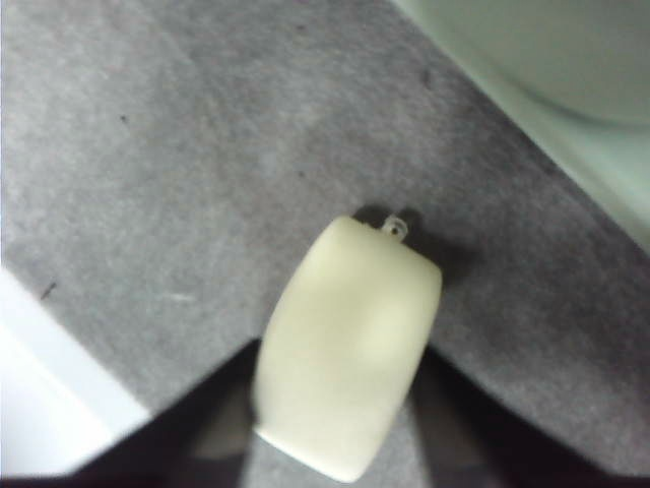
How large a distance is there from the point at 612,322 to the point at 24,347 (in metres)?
0.194

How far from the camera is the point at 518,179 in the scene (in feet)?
0.392

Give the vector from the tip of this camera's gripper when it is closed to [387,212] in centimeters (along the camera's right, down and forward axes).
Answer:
(1.4, -3.8, 0.6)

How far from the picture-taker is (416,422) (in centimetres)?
10.9

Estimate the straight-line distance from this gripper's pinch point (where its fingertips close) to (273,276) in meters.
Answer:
0.032

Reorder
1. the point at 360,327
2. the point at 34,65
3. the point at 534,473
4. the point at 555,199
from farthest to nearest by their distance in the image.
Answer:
the point at 34,65 → the point at 555,199 → the point at 360,327 → the point at 534,473

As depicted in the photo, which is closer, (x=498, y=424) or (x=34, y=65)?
(x=498, y=424)

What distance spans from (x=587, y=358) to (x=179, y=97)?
0.137 meters

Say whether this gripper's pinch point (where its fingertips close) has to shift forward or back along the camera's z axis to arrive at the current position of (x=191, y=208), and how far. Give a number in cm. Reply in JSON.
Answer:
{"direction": "forward", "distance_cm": 1.9}

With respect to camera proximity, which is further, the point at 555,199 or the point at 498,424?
the point at 555,199

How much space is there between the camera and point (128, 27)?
13.5 cm

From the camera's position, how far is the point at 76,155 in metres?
0.147

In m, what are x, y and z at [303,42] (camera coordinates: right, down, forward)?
(-0.008, -0.054, 0.125)

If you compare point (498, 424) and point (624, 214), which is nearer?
point (498, 424)

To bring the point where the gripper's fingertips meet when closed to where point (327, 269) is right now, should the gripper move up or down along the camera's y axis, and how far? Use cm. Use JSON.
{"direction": "up", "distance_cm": 2.3}

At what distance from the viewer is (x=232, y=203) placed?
0.455 feet

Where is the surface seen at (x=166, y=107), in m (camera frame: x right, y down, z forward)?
(-0.050, -0.040, 0.137)

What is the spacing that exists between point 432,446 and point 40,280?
0.465 feet

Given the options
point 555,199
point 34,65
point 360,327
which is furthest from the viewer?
point 34,65

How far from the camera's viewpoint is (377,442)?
0.098 metres

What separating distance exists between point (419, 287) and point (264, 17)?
84 millimetres

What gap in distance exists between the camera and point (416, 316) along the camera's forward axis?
0.101 meters

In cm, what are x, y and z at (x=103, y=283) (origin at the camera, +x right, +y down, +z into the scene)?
(-7.8, 1.4, 15.5)

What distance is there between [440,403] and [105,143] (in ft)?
0.407

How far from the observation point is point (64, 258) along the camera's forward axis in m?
0.157

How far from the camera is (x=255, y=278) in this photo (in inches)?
5.59

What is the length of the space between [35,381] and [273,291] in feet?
0.341
